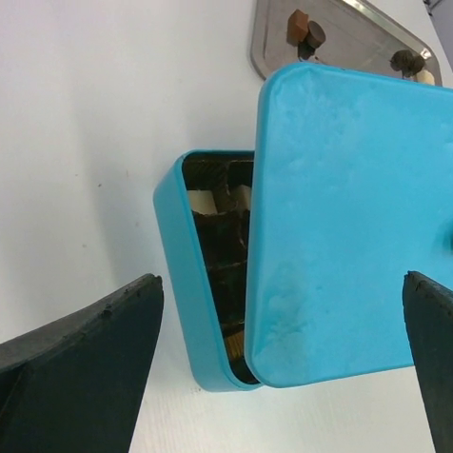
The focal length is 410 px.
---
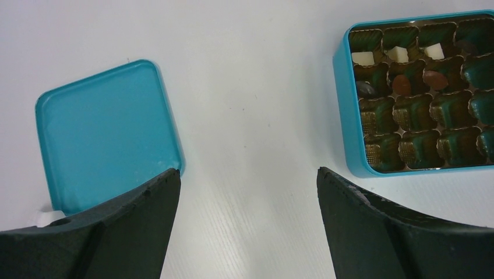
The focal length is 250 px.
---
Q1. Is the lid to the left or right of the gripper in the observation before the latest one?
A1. Right.

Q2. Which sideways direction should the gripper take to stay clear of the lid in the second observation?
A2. Right.

